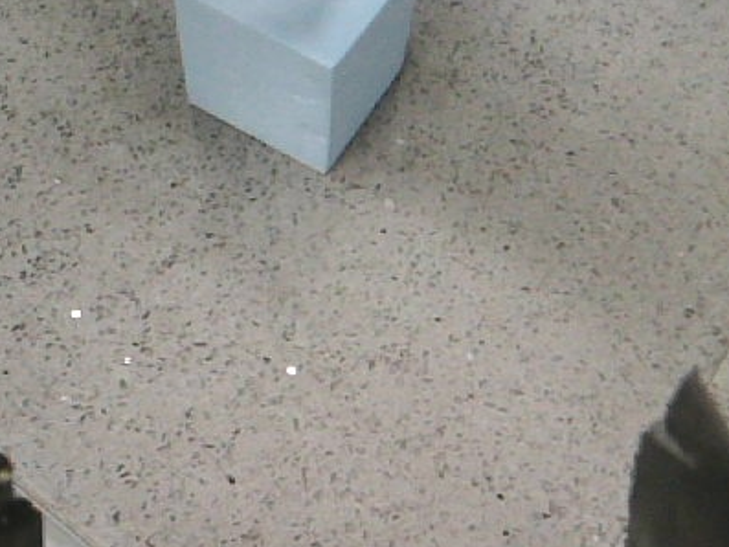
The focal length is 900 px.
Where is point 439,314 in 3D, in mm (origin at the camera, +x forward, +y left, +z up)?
(303, -25, -14)

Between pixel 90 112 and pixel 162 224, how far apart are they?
2.20 inches

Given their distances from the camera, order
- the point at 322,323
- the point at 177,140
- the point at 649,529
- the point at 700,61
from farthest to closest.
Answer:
the point at 700,61, the point at 177,140, the point at 322,323, the point at 649,529

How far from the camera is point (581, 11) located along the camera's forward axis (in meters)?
0.372

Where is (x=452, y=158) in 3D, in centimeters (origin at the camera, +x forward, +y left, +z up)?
(33.2, -3.2, 4.2)

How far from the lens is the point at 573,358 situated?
0.300 meters

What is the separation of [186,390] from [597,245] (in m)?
0.150

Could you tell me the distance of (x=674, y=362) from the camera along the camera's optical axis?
11.90 inches

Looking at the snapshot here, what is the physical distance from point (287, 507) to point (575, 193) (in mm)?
152

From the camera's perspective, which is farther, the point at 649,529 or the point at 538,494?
the point at 538,494

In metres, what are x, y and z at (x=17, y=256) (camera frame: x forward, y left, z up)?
(0.299, 0.117, 0.006)

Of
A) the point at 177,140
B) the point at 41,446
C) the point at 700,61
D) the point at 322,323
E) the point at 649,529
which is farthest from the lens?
the point at 700,61

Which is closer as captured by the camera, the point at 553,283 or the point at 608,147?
the point at 553,283

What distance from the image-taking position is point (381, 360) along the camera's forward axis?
29.3 cm

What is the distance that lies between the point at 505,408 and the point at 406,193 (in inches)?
3.32

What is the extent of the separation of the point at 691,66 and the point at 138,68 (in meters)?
0.214

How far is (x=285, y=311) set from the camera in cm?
29.8

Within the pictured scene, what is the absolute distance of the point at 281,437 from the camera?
0.278 metres

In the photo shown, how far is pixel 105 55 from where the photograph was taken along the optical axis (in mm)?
341

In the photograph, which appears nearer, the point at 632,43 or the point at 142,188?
the point at 142,188

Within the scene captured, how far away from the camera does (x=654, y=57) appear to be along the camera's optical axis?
36.3 centimetres

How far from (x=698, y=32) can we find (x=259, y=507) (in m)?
0.255

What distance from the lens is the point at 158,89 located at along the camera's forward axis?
0.336 metres
